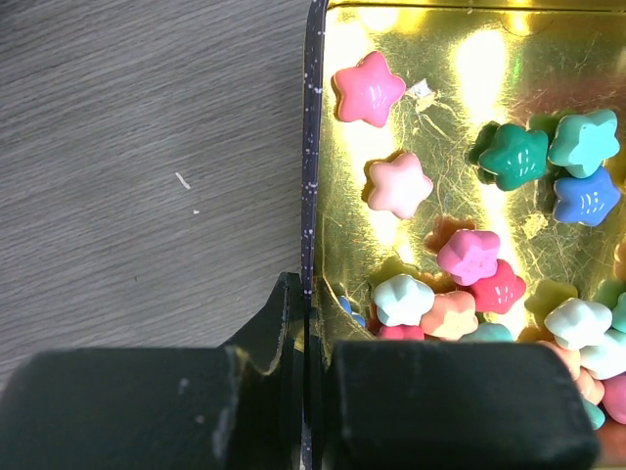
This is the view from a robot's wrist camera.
**Question:** Need the closer of the surface at 297,293 and the surface at 441,58 to the camera.
**Answer:** The surface at 297,293.

**Question:** What's the spatial distance between the surface at 117,210 and the surface at 600,166?
**Answer:** 233mm.

**Question:** what is distance of the surface at 117,210 to the camera
**Answer:** 205mm.

**Question:** Which is closer to where the photo was taken from, the surface at 238,228 or the surface at 600,166?
**Answer:** The surface at 600,166.

